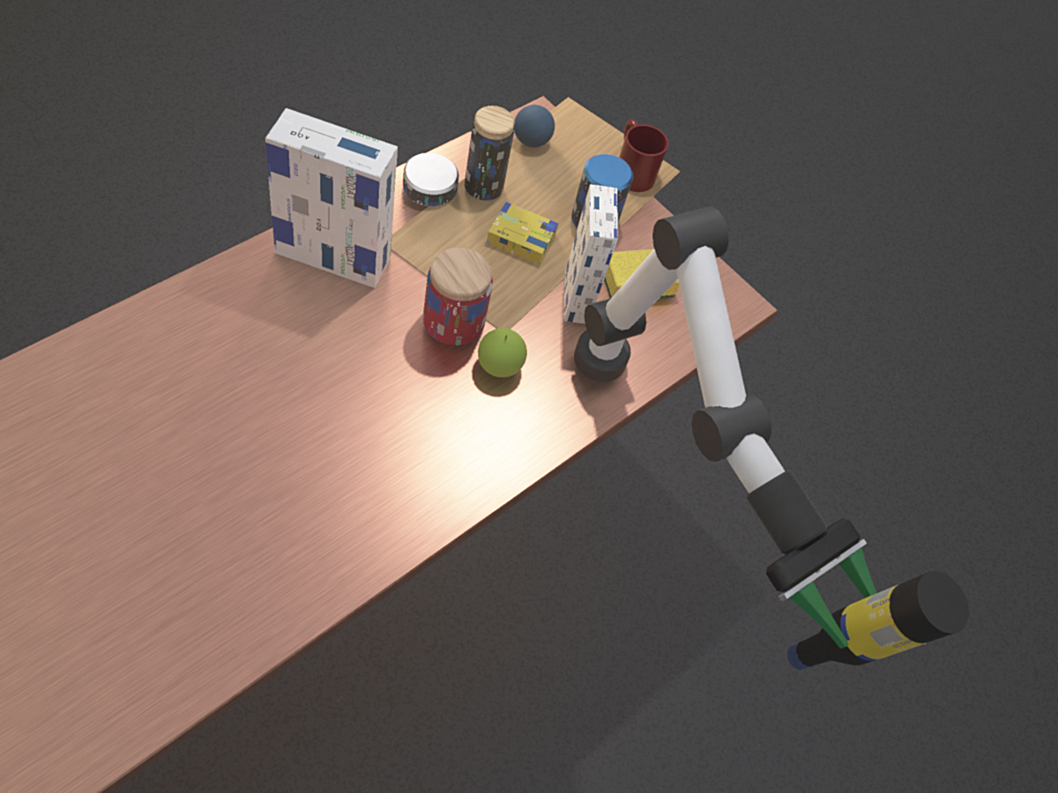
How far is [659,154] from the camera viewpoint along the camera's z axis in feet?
5.251

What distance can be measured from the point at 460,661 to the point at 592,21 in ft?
6.123

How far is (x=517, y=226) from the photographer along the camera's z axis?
1551 mm

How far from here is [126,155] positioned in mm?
2378

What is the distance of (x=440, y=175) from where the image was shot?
156.9 centimetres

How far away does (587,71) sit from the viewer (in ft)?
9.114

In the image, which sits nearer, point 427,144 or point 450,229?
point 450,229

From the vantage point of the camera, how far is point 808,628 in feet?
6.577

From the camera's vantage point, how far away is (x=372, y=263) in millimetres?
1438

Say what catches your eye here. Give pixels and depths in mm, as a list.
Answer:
- bottle (889, 623): 998 mm
- mug (640, 161): 1608 mm

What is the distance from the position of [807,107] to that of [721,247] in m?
1.883

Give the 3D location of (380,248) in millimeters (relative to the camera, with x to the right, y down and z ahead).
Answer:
(-205, -205, 1430)

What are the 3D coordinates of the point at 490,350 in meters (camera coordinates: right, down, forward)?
(-0.052, -0.062, 1.389)

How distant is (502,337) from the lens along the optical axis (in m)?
1.394

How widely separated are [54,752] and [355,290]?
0.701 metres

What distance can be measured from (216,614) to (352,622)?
0.695 metres

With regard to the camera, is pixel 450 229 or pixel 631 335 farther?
pixel 450 229

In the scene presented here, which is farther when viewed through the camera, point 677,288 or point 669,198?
point 669,198
